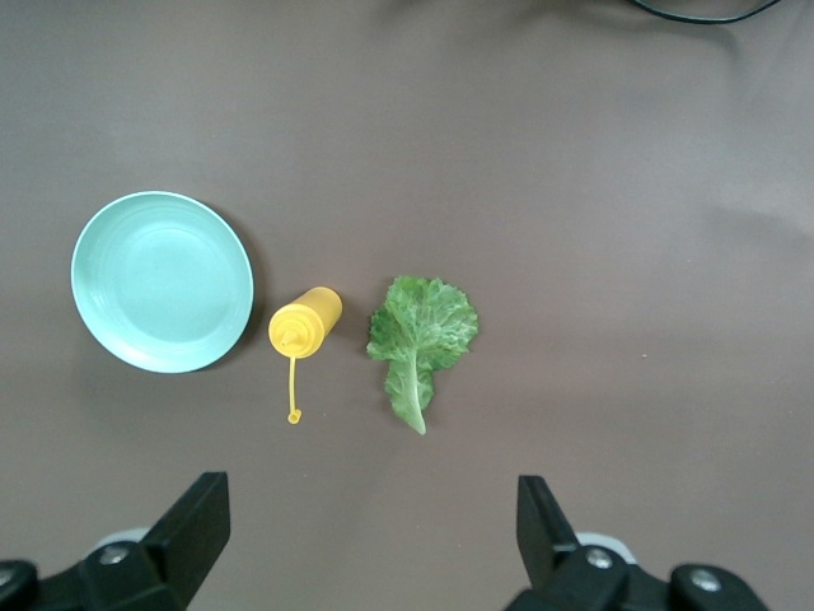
Q1. Is it true or false that the green lettuce leaf lies on the side of the yellow squeeze bottle at [300, 323] opposite the left?
A: true B: false
A1. A: true

Q2. A crop window is centered on the yellow squeeze bottle at [300, 323]. To re-center it on the green lettuce leaf, which way should it slide, left or right?
A: left B: right
A2. B: right

